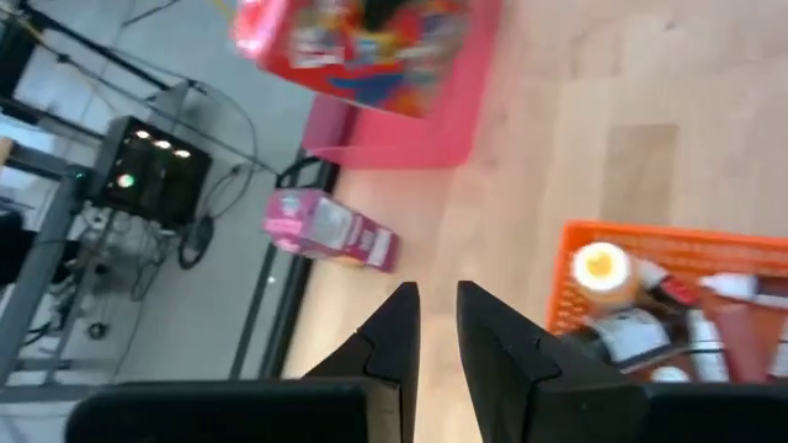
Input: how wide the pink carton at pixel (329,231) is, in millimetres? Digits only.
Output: 50
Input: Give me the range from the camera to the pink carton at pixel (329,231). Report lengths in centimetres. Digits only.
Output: 33.4
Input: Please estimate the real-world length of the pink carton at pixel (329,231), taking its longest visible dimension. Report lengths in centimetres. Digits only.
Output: 13.4
